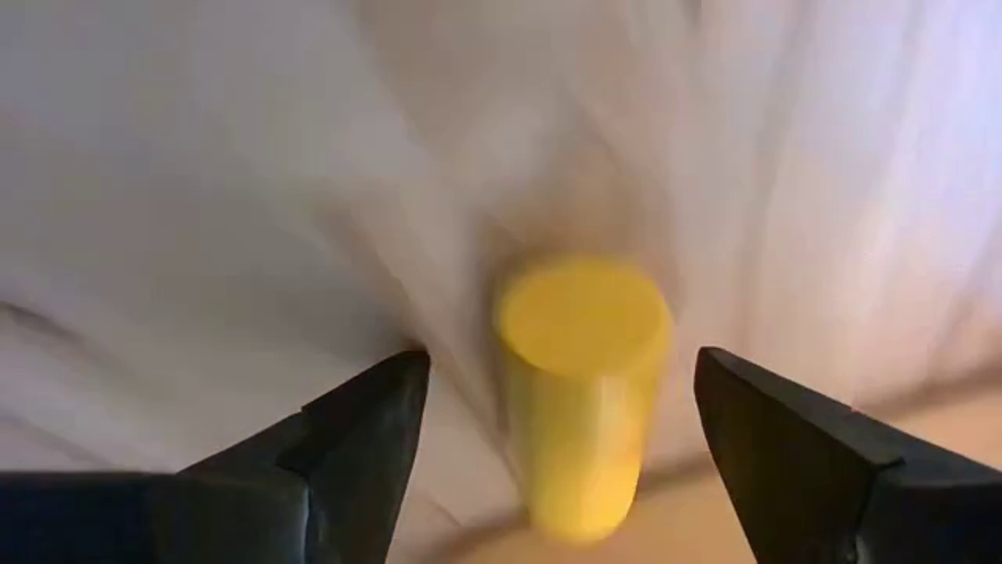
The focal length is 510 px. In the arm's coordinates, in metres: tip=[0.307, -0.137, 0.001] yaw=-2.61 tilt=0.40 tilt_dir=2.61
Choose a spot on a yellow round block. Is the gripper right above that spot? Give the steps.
Yellow round block: at (580, 398)
Spot straight below the gripper: (557, 371)
Gap right in the picture ≈ -0.001 m
Gap up in the picture ≈ 0.011 m, after correcting for the viewing angle (in raw pixels, the point is below the landing spot)
Picture right, in the arm's axes = (cos(yaw), sin(yaw)) = (cos(-2.61), sin(-2.61)) = (-0.862, -0.507)
Picture up, in the arm's axes = (-sin(yaw), cos(yaw)) = (0.507, -0.862)
Move = gap right * picture right + gap up * picture up = -0.001 * (-0.862, -0.507) + 0.011 * (0.507, -0.862) = (0.006, -0.009) m
New position = tip + move = (0.307, -0.137) + (0.006, -0.009) = (0.313, -0.146) m
Distance to move = sqrt(0.006^2 + (-0.009)^2) = 0.011 m
Lined up (within 0.02 m)? 0.011 < 0.02, so yes
